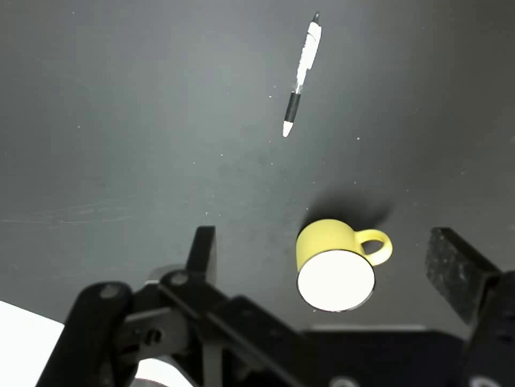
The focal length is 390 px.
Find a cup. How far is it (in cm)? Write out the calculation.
Position in the image: (335, 281)
Endpoints: (328, 311), (349, 226)
Size in the image = √((349 − 328)² + (311 − 226)²) = 88 px
True size ≈ 11.3 cm
Depth = focal length × true size ÷ size in the image = 390 × 11.3 ÷ 88 = 50.1 cm
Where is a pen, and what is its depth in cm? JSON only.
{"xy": [309, 51], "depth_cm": 44.5}
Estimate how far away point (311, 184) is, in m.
0.521
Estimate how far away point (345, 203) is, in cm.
53.1
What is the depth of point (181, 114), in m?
0.486
